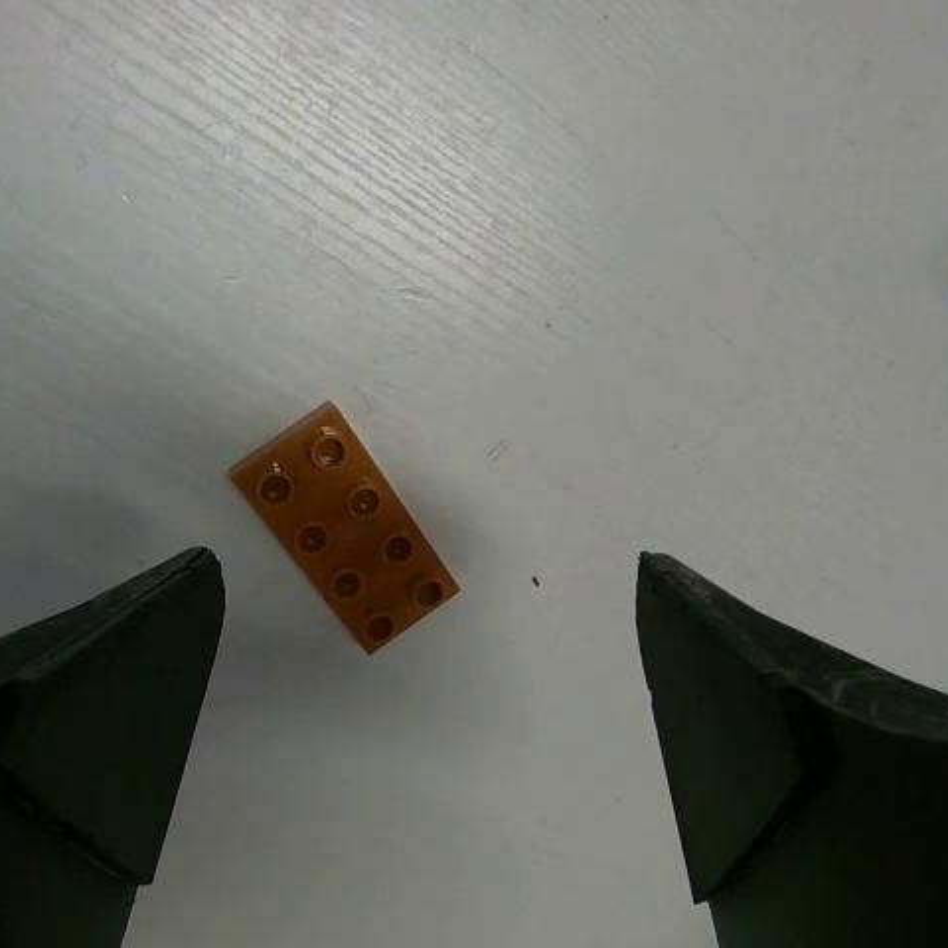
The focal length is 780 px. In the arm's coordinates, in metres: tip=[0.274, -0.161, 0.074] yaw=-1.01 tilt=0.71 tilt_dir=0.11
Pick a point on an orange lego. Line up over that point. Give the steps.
Orange lego: at (313, 482)
Spot straight below the gripper: (360, 497)
Gap right in the image ≈ -0.012 m
Gap up in the image ≈ 0.004 m
Image right, in the arm's axes = (cos(yaw), sin(yaw)) = (cos(-1.01), sin(-1.01)) = (0.532, -0.847)
Image up, in the arm's axes = (-sin(yaw), cos(yaw)) = (0.847, 0.532)
Move = gap right × image right + gap up × image up = -0.012 × (0.532, -0.847) + 0.004 × (0.847, 0.532) = (-0.003, 0.012) m
New position = tip + move = (0.274, -0.161) + (-0.003, 0.012) = (0.271, -0.149) m
Distance to move = √((-0.003)² + 0.012²) = 0.012 m
Already lined up (within 0.02 m)? 0.012 < 0.02, so yes
